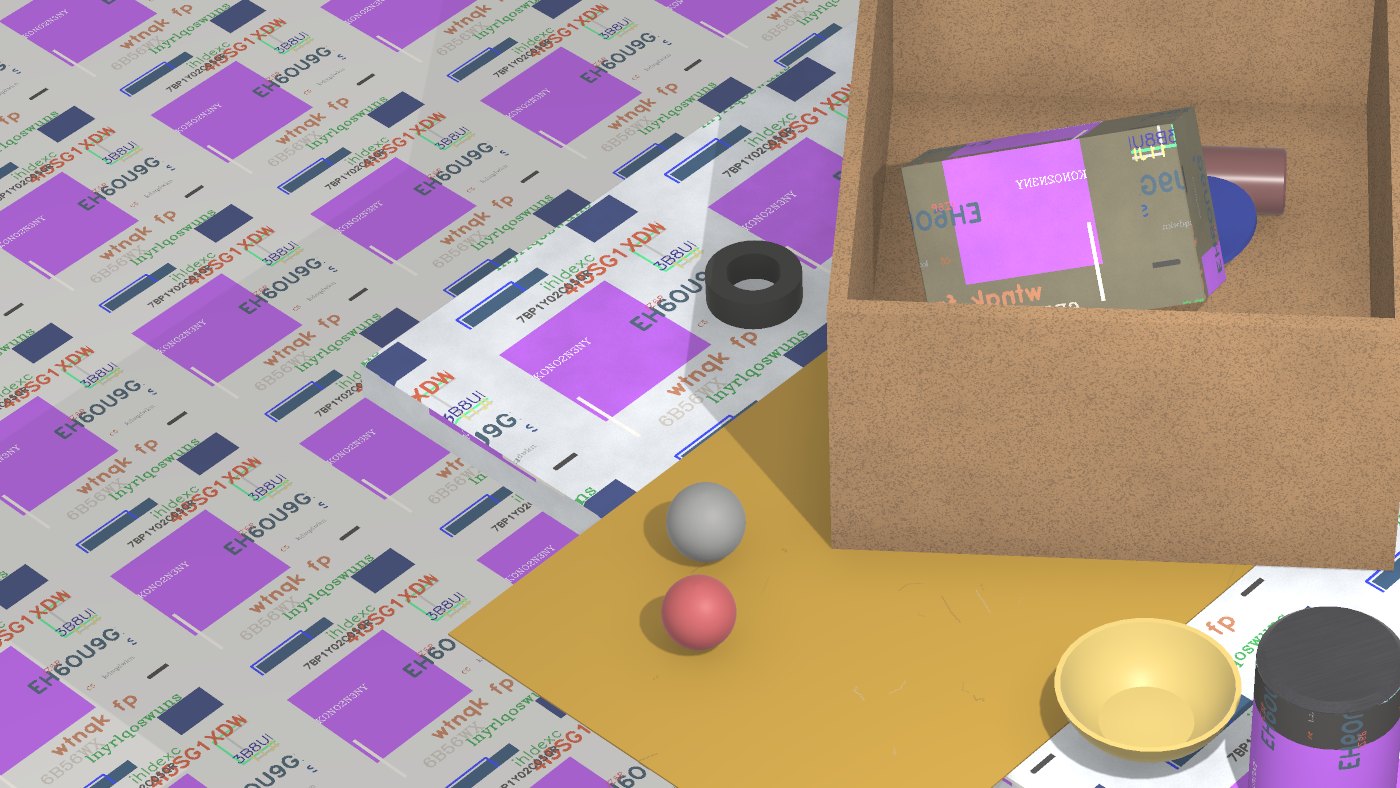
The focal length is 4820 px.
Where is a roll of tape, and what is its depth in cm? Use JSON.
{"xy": [754, 302], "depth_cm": 271.8}
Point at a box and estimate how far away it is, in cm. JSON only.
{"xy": [1069, 217], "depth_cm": 260.3}
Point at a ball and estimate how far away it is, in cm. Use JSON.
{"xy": [705, 522], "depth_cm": 256.0}
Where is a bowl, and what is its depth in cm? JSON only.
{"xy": [1147, 688], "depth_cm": 250.3}
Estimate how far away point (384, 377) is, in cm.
271.2
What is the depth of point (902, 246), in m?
2.772
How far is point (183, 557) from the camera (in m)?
3.471
